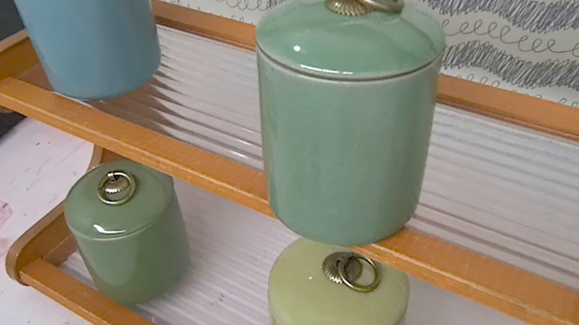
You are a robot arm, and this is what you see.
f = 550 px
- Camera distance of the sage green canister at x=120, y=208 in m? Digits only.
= 0.365
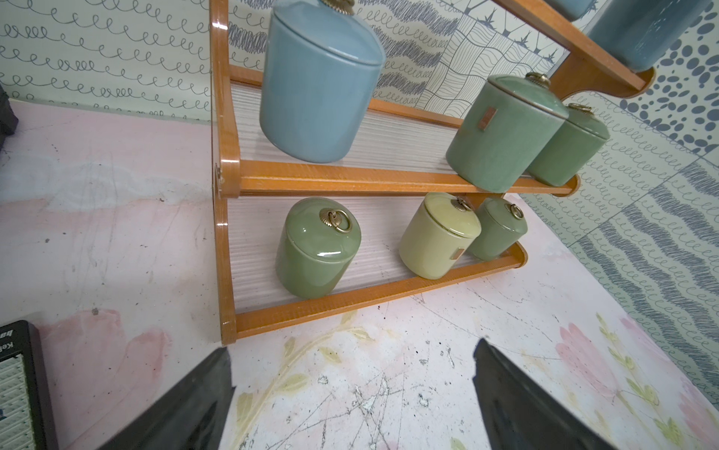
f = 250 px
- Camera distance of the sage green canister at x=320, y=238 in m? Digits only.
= 0.222
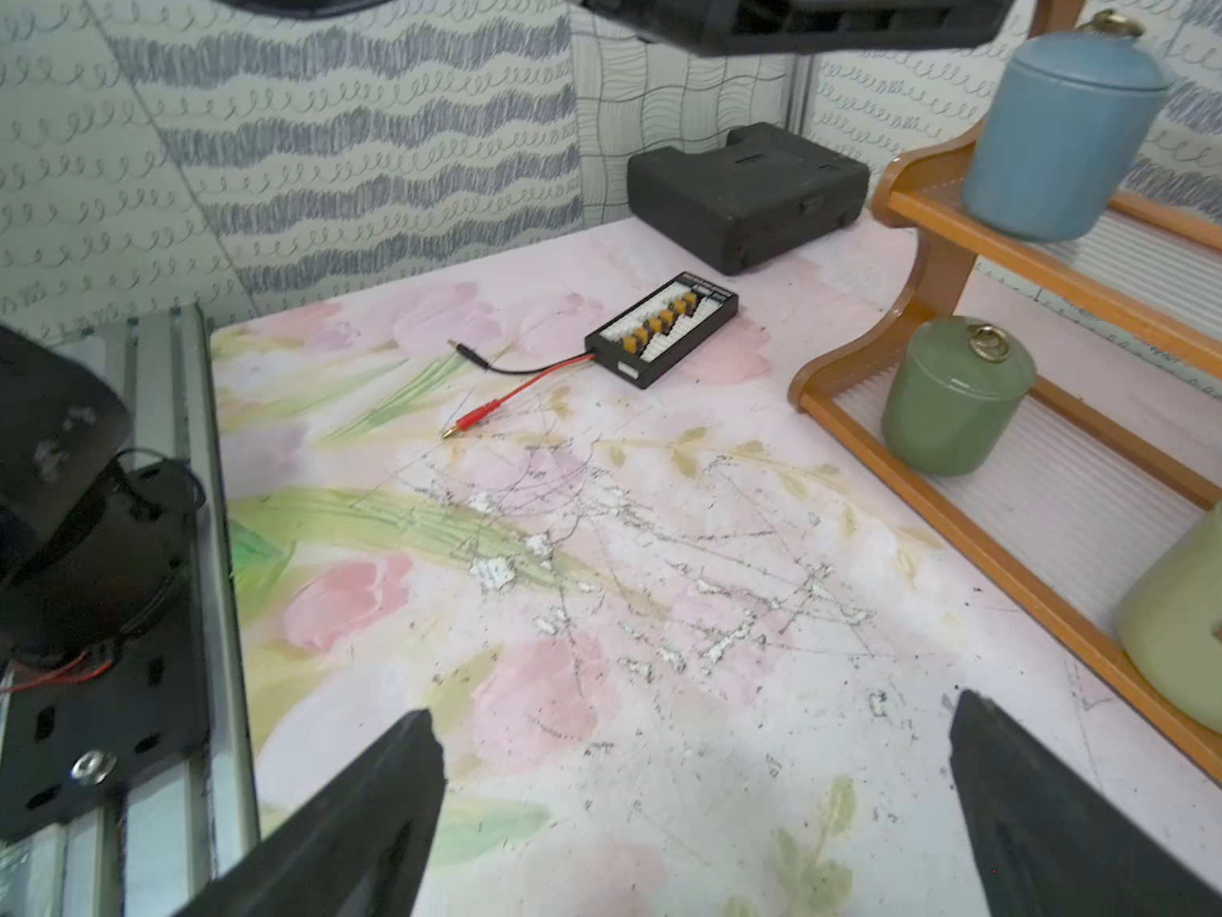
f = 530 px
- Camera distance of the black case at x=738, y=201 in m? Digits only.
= 0.538
